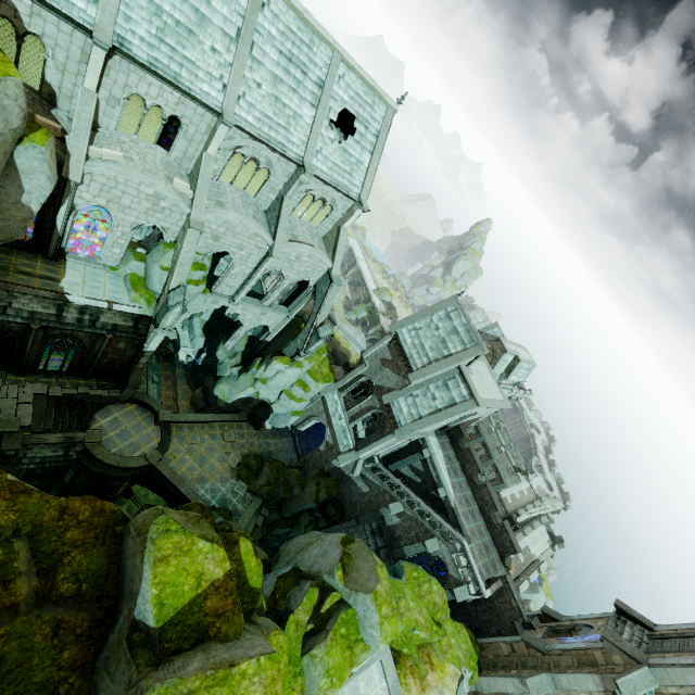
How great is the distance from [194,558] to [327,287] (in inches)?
886

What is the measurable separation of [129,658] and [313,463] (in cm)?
2663

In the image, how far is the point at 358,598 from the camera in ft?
51.2

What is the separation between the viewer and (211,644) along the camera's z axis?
893cm

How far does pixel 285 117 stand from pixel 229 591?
25145 mm

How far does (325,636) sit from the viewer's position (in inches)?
569

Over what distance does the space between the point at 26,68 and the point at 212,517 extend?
34322mm

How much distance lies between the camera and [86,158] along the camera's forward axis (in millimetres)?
17797

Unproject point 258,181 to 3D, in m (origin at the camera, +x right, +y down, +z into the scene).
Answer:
(-9.79, -18.32, 38.44)

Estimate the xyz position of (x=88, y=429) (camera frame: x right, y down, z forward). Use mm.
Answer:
(-18703, 5921, 25094)

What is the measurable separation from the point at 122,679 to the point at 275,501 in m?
24.2

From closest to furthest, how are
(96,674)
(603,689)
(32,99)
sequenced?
1. (96,674)
2. (32,99)
3. (603,689)

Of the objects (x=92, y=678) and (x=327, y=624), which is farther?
(x=327, y=624)

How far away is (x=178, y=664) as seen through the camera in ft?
27.0

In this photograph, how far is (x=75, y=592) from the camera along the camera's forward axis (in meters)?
9.65

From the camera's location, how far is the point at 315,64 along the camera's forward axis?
22.6 meters

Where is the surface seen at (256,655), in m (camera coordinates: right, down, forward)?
(-2.19, 7.43, 8.38)

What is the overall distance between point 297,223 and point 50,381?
20875 millimetres

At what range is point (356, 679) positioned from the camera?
16.0 m

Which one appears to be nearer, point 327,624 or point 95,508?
point 95,508

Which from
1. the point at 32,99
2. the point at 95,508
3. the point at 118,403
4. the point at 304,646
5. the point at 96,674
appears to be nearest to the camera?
the point at 96,674

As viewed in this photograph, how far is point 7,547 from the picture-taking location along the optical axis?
8.97 m

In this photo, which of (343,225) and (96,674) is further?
(343,225)
